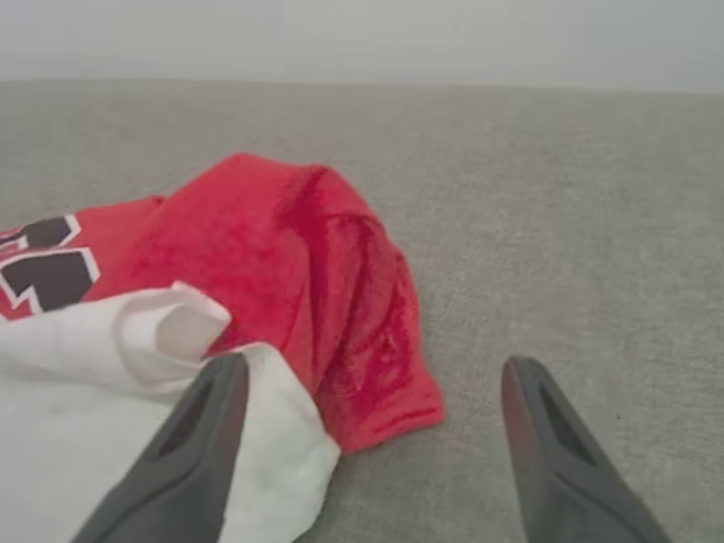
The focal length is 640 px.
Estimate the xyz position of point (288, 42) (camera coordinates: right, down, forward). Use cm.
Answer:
(-6.5, -20.5, 57.2)

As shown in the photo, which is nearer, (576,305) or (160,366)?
(160,366)

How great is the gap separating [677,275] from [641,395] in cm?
5.6

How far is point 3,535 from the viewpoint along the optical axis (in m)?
0.155

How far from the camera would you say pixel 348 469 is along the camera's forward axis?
0.195m

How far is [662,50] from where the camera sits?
19.03 inches

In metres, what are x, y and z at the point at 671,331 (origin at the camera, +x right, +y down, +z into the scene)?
(0.102, 0.020, 0.211)

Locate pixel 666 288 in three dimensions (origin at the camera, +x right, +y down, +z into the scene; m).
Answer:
(0.106, 0.006, 0.225)

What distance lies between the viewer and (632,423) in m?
0.191

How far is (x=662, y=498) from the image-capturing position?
0.573ft

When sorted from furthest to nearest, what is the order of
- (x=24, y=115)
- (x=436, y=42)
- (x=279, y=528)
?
(x=436, y=42)
(x=24, y=115)
(x=279, y=528)

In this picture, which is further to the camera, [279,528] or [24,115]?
[24,115]

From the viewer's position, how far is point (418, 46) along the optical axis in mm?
540

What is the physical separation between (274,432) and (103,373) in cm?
4.4

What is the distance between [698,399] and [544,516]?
5.28 inches

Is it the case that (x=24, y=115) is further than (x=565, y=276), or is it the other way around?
(x=24, y=115)

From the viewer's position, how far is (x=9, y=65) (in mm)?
689

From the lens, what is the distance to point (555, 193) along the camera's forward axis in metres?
0.273

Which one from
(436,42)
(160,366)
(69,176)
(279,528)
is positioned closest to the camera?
(160,366)

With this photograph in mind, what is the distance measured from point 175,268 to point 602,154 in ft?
0.672

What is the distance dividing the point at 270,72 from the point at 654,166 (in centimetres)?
40.8

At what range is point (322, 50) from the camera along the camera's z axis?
0.568 meters

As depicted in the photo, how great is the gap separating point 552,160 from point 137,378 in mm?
213
